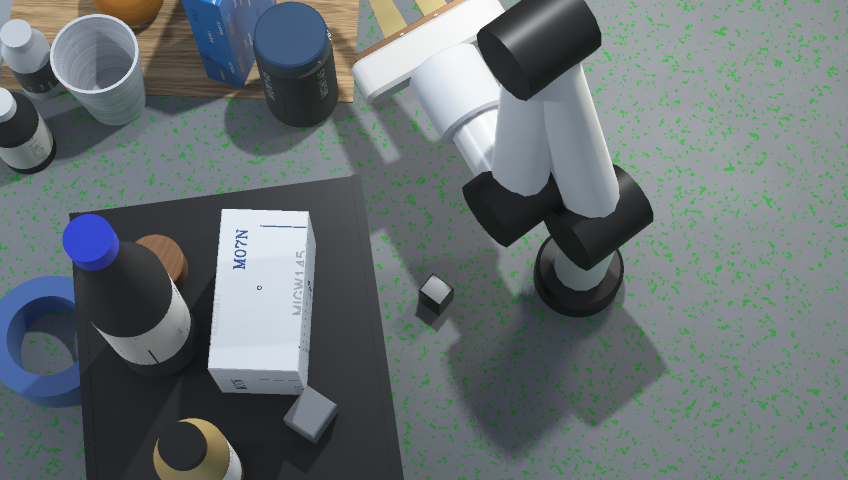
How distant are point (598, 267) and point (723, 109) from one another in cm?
27.0

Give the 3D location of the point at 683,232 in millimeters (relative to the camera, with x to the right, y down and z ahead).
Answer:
(256, -7, 1339)

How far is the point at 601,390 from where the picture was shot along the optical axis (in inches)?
50.67

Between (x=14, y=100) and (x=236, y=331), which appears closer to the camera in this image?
(x=236, y=331)

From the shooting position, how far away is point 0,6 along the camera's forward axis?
7.650 feet

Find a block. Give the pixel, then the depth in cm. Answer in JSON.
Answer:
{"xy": [436, 294], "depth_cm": 128.0}

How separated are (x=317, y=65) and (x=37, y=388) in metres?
0.392

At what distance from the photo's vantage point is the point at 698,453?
126.8cm

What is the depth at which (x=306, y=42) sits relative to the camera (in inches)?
49.25

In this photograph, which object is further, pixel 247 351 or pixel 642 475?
pixel 642 475

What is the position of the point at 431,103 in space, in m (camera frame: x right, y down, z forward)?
(0.006, -0.116, 1.149)

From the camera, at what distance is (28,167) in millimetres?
1342

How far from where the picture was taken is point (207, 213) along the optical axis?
3.459 feet

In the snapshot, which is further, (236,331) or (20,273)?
(20,273)

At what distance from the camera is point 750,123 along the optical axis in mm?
1377

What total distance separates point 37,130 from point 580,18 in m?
0.575

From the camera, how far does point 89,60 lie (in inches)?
53.18

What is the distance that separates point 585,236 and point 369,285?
0.201 metres
